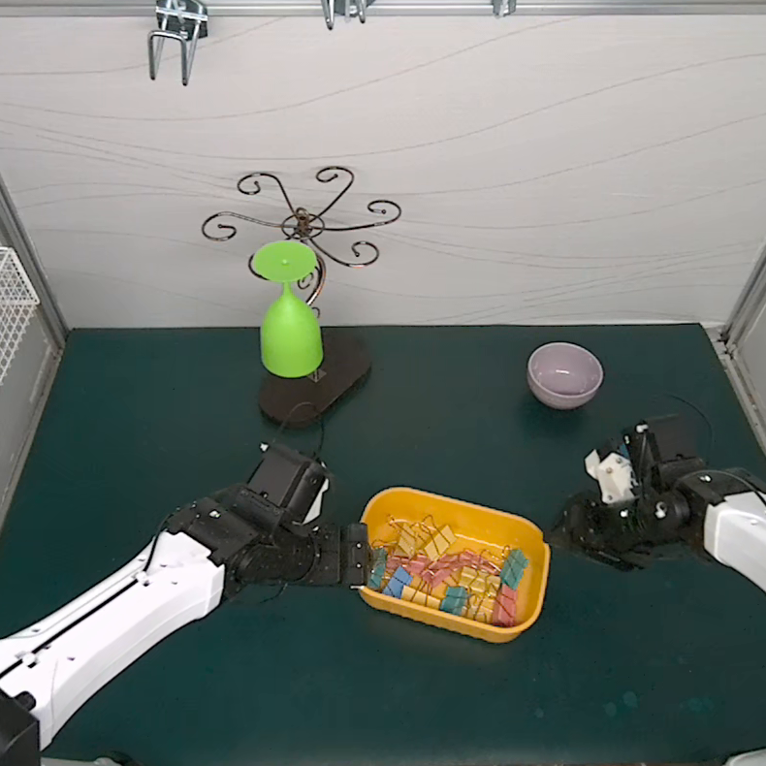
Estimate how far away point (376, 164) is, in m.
1.03
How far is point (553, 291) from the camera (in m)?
1.22
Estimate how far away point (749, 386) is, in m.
1.24
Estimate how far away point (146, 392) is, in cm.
115.7
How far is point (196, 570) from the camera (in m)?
0.55
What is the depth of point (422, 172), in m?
1.01
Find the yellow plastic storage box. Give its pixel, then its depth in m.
(476, 571), 0.906 m
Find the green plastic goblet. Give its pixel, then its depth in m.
(292, 329), 0.914 m
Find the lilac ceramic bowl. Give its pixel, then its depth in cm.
(561, 373), 114.5 cm
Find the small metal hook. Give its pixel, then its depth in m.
(504, 0), 0.800 m
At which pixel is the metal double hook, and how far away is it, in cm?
(181, 17), 80.2 cm
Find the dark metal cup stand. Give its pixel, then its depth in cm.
(347, 364), 118.3 cm
